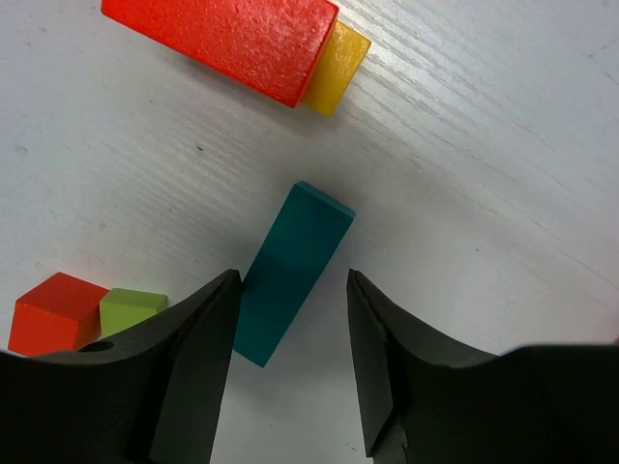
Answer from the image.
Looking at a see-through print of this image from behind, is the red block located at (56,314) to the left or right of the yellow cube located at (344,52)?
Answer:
right
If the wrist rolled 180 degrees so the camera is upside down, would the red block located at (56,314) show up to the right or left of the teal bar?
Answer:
right
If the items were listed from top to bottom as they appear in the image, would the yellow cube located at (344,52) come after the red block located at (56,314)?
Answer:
no
